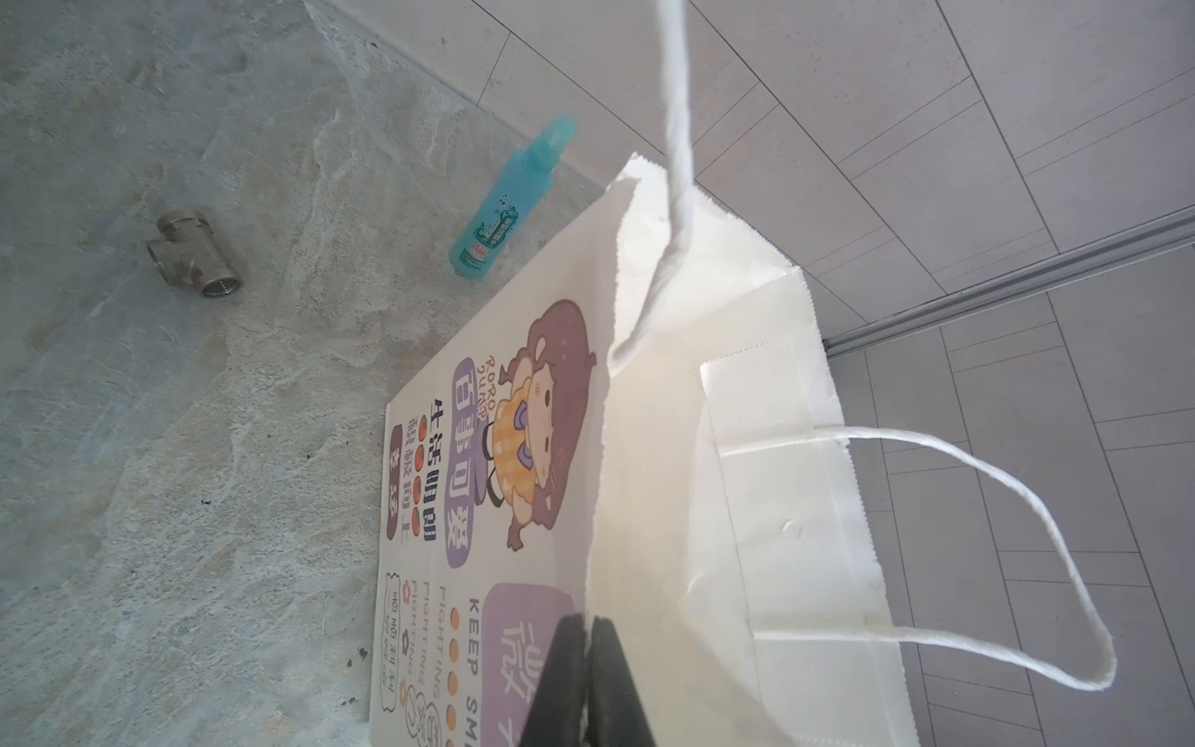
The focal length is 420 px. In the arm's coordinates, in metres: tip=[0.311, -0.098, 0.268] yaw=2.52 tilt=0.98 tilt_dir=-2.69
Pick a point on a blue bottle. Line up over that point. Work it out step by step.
Blue bottle: at (511, 201)
Where the gripper would land: (513, 622)
Offset right in the picture ≈ 0.044 m
Offset up in the picture ≈ 0.252 m
Picture right, in the arm's axes = (cos(yaw), sin(yaw)) = (cos(2.52), sin(2.52)) = (-0.813, 0.582)
Picture up, in the arm's axes = (-sin(yaw), cos(yaw)) = (-0.582, -0.813)
Move = offset right × picture right + offset up × picture up = 0.044 × (-0.813, 0.582) + 0.252 × (-0.582, -0.813) = (-0.182, -0.179) m
New position = tip + move = (0.311, -0.098) + (-0.182, -0.179) = (0.129, -0.277) m
Length of the move = √((-0.182)² + (-0.179)²) = 0.255 m
Lined up to begin with (within 0.02 m)? 0.255 ≥ 0.02, so no
